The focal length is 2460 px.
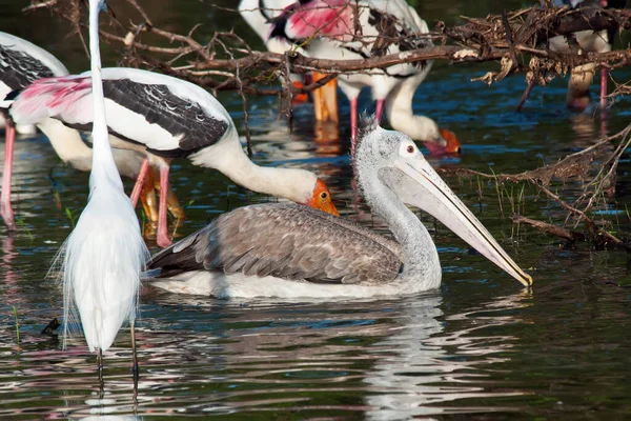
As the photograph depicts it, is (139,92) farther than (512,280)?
Yes

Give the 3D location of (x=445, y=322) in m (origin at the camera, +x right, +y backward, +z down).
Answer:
(0.68, -12.95, 0.59)

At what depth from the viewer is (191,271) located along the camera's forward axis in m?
15.2

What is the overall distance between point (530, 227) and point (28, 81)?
447 centimetres

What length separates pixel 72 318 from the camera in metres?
13.6

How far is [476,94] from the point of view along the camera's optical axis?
1192 inches

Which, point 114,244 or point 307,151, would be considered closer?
point 114,244

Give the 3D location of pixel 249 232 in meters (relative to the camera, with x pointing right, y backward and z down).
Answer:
(-0.40, -15.03, 0.13)

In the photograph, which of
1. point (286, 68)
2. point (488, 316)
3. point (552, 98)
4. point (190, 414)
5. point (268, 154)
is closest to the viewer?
point (190, 414)

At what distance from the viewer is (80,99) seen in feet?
57.6

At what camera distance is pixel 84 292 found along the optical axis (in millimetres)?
10719

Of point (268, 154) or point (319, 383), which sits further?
point (268, 154)

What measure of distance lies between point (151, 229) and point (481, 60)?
5.04 meters

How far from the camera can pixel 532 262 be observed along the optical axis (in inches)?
614

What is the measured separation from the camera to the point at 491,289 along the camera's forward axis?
14.5m

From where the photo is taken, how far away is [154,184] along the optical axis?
68.7ft

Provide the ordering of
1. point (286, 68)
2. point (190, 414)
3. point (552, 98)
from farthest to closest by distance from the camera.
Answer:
point (552, 98)
point (286, 68)
point (190, 414)

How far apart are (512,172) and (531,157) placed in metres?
1.38

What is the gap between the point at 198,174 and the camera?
23594 millimetres

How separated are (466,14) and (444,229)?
2079cm

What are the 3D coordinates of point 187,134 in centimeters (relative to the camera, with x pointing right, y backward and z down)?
(-93, -1795, -56)

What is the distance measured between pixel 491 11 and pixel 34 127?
37.1ft

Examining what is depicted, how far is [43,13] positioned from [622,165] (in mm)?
25000
